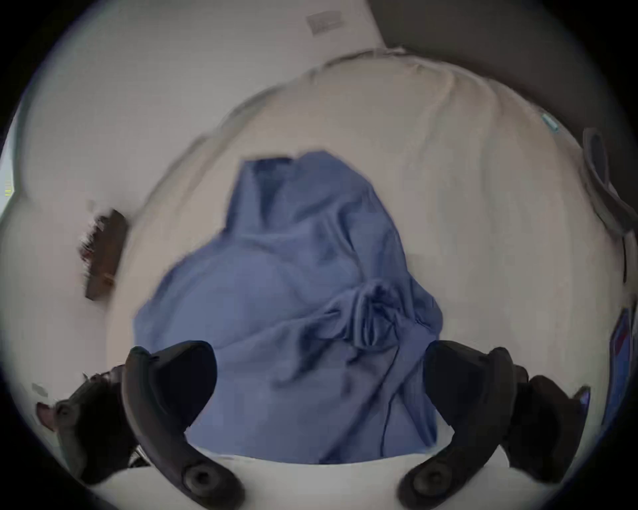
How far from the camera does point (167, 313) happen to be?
0.896 feet

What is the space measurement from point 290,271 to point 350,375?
117 mm

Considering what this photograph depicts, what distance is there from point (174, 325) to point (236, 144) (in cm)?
45.8

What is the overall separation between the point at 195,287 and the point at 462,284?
34.3cm

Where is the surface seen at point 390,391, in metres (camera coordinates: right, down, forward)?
(0.056, 0.106, 0.116)

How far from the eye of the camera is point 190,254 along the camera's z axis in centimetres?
30.1

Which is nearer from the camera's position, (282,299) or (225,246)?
(282,299)

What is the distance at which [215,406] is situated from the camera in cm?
16.4

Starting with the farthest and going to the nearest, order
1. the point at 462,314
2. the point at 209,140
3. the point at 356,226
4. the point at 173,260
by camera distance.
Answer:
the point at 209,140, the point at 173,260, the point at 356,226, the point at 462,314

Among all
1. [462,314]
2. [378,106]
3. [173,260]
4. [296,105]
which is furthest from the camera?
[296,105]

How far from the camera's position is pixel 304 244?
0.201m

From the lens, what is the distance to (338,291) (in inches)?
6.52

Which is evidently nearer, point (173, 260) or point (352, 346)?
point (352, 346)

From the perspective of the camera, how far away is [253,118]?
490mm

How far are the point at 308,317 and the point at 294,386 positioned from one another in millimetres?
68

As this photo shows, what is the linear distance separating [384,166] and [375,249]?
0.355ft

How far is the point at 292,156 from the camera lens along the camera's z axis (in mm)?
280

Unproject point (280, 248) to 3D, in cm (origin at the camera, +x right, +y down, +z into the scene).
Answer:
(-4.4, -0.8, 21.3)

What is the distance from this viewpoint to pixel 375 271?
0.159 metres

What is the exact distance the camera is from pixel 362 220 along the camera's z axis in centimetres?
18.4

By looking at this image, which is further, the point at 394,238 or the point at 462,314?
the point at 394,238

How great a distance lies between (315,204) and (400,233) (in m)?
0.104

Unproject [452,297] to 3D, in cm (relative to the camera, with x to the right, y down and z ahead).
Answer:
(10.7, 3.4, 12.5)
